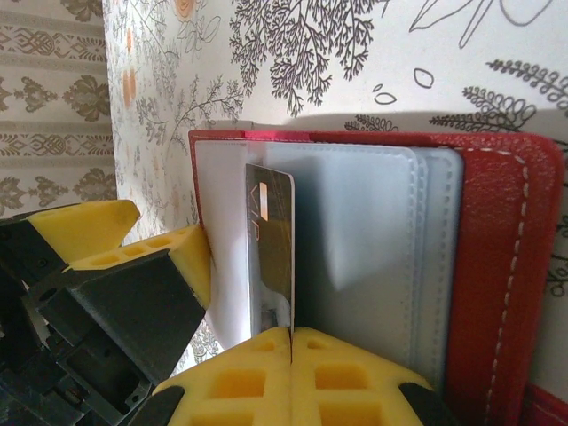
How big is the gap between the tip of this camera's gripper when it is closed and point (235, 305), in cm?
6.1

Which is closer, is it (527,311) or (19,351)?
(527,311)

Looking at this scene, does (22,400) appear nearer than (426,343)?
No

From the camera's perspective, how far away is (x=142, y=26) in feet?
0.88

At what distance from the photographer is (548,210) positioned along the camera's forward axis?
0.05m

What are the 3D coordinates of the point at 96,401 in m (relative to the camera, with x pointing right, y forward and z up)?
(-0.073, 0.132, -0.073)

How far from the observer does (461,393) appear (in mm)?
66

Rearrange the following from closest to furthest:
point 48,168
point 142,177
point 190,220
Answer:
point 190,220
point 142,177
point 48,168

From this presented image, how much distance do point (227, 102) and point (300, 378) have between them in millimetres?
119

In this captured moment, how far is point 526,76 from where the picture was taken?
0.05 m

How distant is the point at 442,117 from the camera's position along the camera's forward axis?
67mm

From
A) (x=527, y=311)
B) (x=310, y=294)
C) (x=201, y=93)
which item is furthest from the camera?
(x=201, y=93)

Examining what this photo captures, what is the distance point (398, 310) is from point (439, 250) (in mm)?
17

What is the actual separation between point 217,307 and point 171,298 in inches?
1.24

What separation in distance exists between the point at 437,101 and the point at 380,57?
19 millimetres

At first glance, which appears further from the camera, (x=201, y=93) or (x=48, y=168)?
(x=48, y=168)

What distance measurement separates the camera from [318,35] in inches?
3.73

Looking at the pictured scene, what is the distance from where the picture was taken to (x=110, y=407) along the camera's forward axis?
0.440 ft

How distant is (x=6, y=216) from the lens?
1.684 ft

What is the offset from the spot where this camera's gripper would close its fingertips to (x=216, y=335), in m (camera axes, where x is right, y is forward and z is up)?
(-0.037, 0.084, -0.027)

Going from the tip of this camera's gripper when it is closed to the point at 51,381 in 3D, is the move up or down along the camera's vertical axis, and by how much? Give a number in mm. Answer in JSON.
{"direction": "down", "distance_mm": 30}

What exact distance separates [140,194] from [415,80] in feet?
1.08

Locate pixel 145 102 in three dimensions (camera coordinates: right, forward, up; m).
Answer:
(-0.116, 0.285, 0.091)

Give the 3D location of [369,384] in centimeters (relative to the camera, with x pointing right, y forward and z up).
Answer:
(1.6, 6.6, -3.3)

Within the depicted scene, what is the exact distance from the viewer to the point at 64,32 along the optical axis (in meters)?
0.49

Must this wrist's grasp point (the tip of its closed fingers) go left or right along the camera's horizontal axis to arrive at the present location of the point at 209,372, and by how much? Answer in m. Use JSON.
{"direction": "left", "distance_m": 0.016}

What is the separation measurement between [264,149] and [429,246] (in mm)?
62
